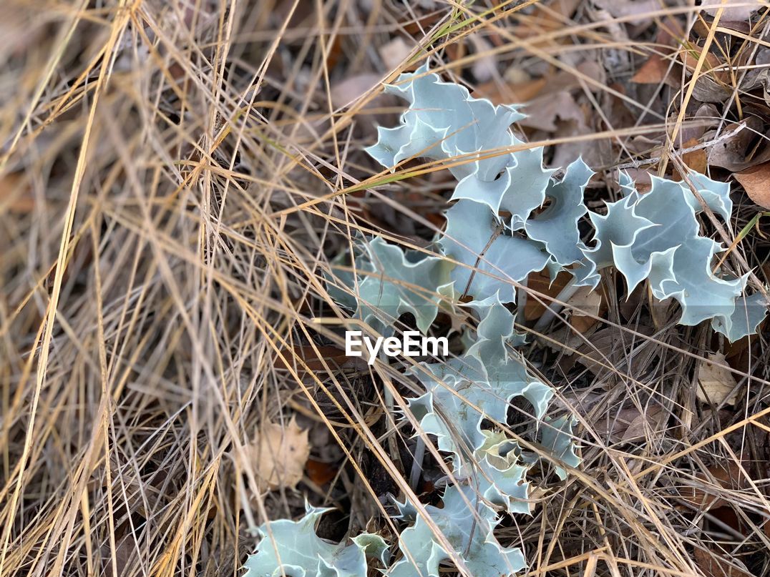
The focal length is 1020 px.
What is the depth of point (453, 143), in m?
0.479
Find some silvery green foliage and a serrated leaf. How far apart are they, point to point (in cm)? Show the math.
Silvery green foliage: at (489, 359), depth ≈ 48.7 cm
Serrated leaf: at (676, 251), depth ≈ 46.0 cm
Difference across the image ≈ 9.7 cm
Depth difference = 48.7 - 46.0 = 2.7 cm
Total distance = √(difference across the image² + depth difference²) = √(9.7² + 2.7²) = 10.1 cm
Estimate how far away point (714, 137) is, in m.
0.511
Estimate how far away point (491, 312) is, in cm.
46.9
